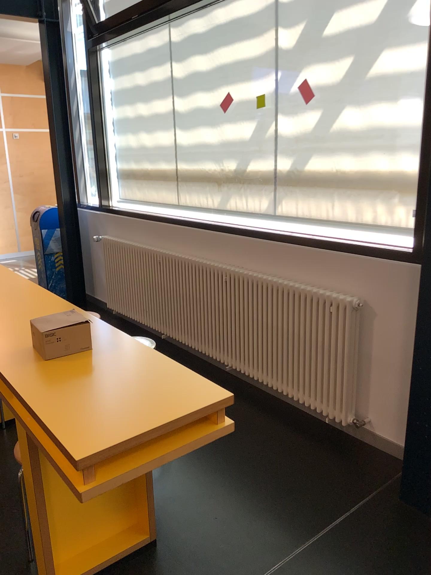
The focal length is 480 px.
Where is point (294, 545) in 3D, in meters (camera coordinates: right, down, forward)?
(0.33, 1.11, 2.00)

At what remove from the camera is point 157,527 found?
213 cm

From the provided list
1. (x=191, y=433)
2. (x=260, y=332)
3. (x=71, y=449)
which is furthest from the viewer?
(x=260, y=332)

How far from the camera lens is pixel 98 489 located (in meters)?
1.59

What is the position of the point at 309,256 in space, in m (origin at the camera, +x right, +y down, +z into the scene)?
(0.56, -0.15, 2.82)

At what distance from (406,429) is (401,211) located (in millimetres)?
1137

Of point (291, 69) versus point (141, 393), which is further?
point (291, 69)

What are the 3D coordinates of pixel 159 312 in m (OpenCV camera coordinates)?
(-0.48, 0.27, 4.17)

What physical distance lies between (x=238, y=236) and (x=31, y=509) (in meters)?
2.13

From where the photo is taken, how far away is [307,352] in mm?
2838

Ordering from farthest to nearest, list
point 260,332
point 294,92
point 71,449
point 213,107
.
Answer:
point 213,107
point 260,332
point 294,92
point 71,449

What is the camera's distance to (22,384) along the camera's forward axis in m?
1.55

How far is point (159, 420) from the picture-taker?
1.32 metres

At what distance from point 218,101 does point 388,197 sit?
1.43 m

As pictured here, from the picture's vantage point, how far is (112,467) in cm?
126

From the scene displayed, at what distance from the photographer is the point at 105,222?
15.4 ft

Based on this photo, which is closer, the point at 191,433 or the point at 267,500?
the point at 191,433

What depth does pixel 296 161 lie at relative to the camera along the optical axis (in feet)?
9.99

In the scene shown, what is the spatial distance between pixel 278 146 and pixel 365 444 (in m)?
1.89

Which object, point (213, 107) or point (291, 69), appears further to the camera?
point (213, 107)

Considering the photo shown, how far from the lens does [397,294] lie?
7.92 ft

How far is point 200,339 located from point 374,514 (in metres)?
1.89

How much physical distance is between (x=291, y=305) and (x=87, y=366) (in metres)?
1.53
